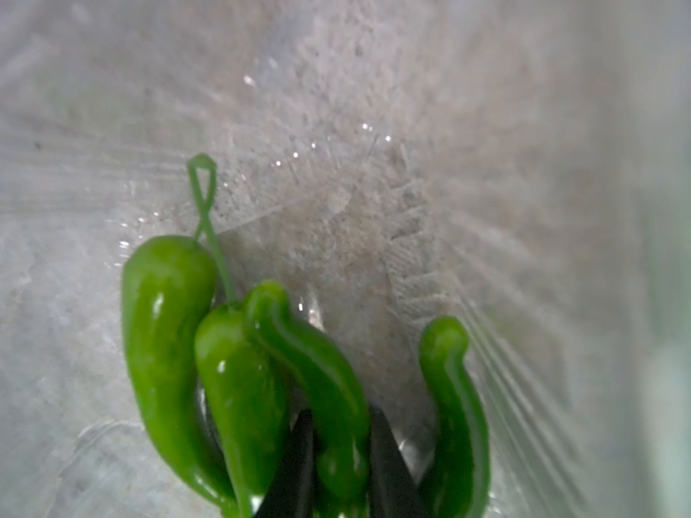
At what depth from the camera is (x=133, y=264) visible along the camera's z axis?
8.3 cm

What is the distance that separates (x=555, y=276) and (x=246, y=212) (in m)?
0.089

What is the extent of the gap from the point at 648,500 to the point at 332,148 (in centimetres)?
14.0

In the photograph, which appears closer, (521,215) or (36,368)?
(521,215)

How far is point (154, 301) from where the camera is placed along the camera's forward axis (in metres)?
0.080

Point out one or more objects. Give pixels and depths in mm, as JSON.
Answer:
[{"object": "pepper", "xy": [312, 354], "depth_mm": 79}]

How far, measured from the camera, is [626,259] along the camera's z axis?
7.3 cm

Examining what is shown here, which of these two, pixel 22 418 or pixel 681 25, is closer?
pixel 681 25

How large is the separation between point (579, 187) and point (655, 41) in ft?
0.099

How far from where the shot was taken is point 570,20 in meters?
0.063

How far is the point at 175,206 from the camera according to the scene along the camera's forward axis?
0.092 meters

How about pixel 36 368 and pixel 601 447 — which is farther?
pixel 36 368

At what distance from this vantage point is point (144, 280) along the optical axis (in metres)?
0.080

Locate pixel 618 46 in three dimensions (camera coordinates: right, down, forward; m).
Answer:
(0.060, -0.044, 0.063)

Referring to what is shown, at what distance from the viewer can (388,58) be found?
2.80 inches

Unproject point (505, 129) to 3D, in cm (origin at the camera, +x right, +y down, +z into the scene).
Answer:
(3.9, -3.0, 7.1)

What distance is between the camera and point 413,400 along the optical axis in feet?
0.310

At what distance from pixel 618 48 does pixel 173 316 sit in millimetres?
124
